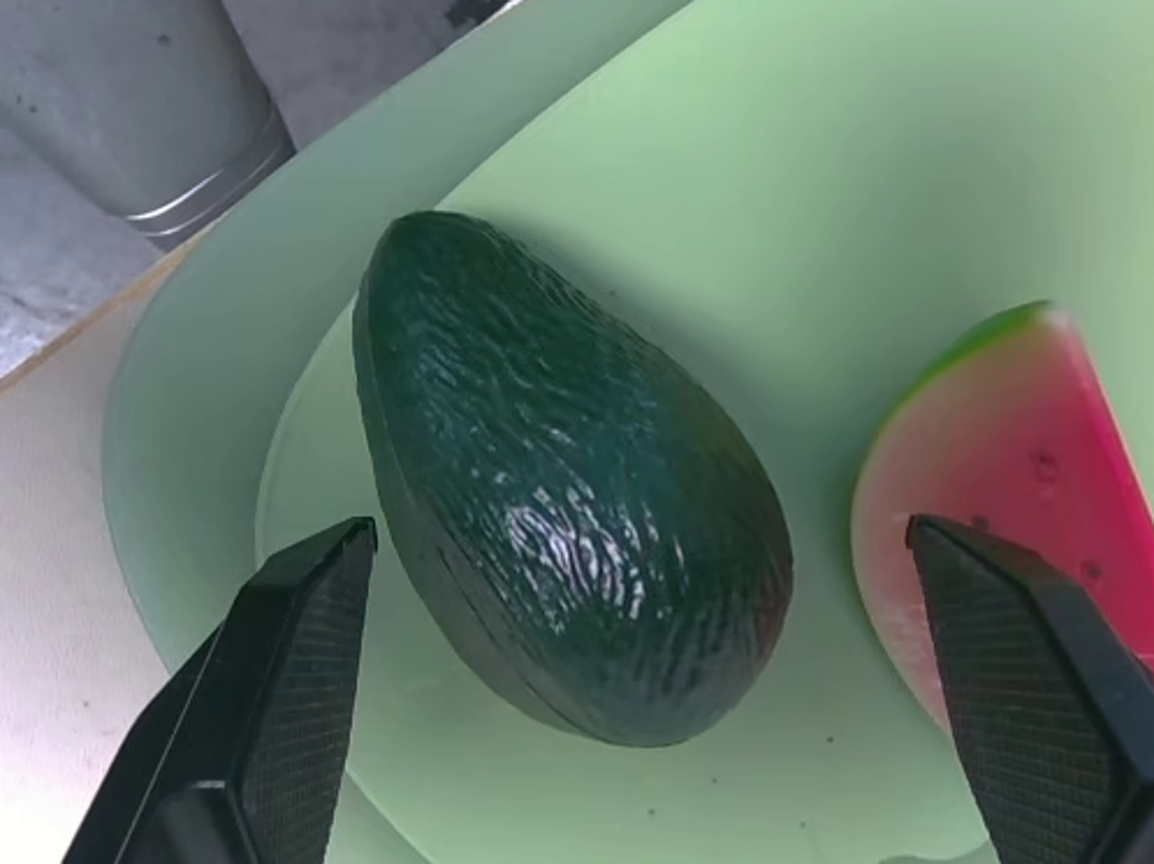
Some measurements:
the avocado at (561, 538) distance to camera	13.1 cm
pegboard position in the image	not in frame
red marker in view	false
